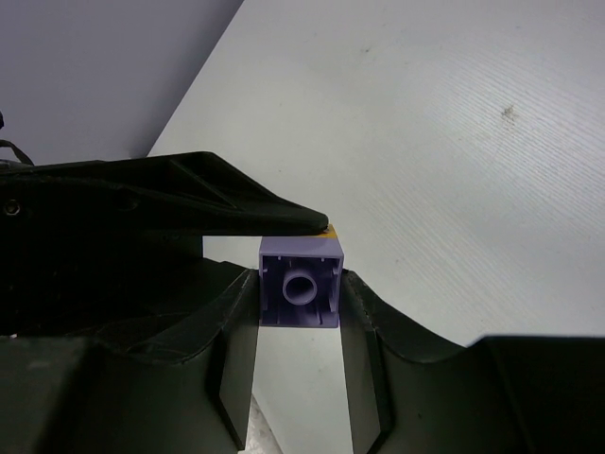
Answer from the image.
Prompt: What is the depth value of point (192, 125)? Answer in a sentence.
Response: The z-distance from the camera to point (192, 125) is 654 mm.

Prompt: Is the separation between point (543, 306) and the camera under 100 mm? (Y/N)
Response: N

Prompt: Compute the depth of point (427, 235) in camera coordinates. Answer in a sentence.
Response: The range from the camera to point (427, 235) is 381 mm.

Prompt: Depth ordering question: point (255, 43) in front of point (460, 35) relative to the camera? (Y/N)
Response: N

Prompt: Ranking point (178, 75) and point (347, 205) by distance from the camera, which comes out farther? Answer in a sentence.
Response: From the camera's viewpoint, the farther of point (178, 75) and point (347, 205) is point (178, 75).

Prompt: Kindly provide the distance between point (192, 125) and point (543, 306). Answer in a sentence.
Response: From point (192, 125) to point (543, 306) it is 577 mm.

Prompt: how far away is point (178, 75) from point (347, 205)
Answer in a sentence.
Response: The direct distance between point (347, 205) and point (178, 75) works out to 462 mm.

